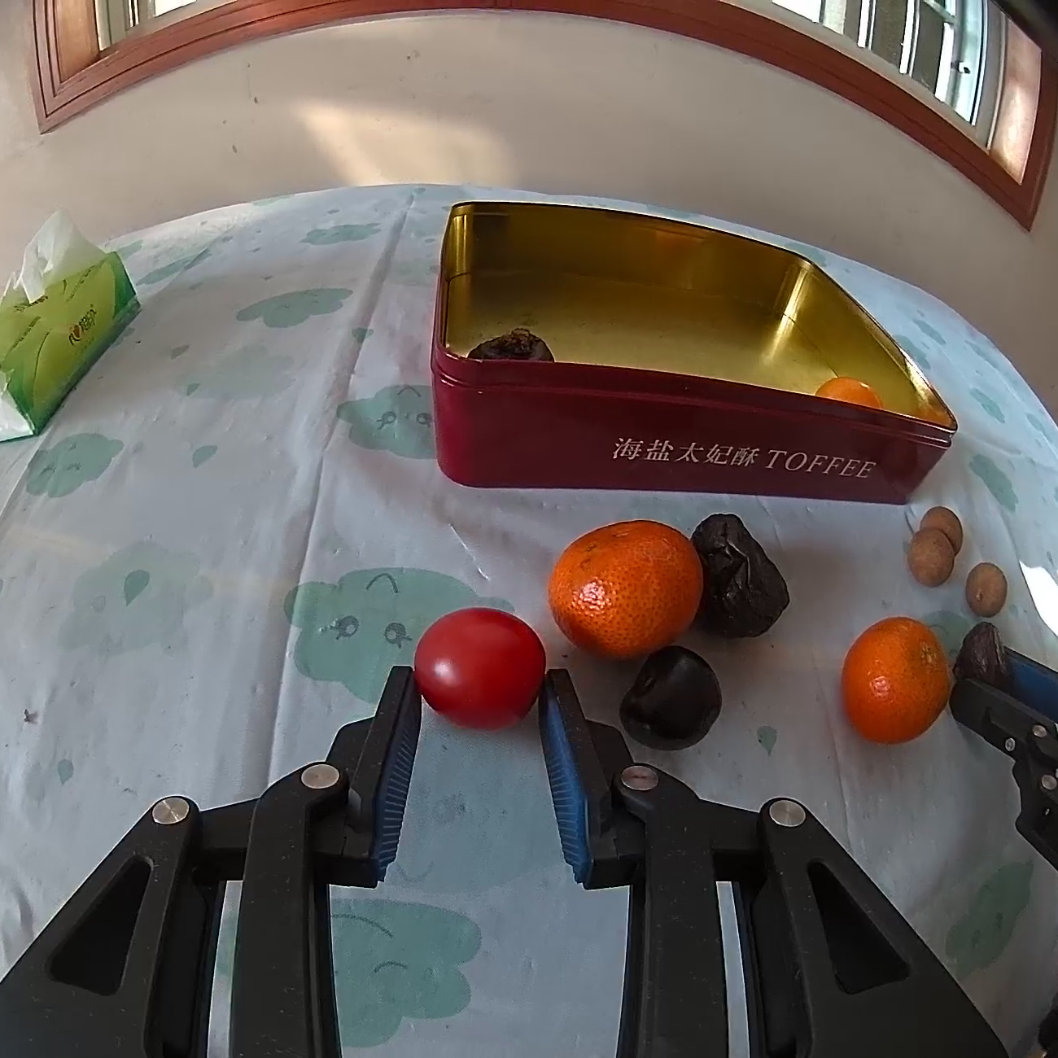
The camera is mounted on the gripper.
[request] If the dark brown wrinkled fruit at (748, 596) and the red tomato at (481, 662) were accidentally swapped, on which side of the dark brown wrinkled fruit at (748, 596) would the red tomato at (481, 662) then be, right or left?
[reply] right
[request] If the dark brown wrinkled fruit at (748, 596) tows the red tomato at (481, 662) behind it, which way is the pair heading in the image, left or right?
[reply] right
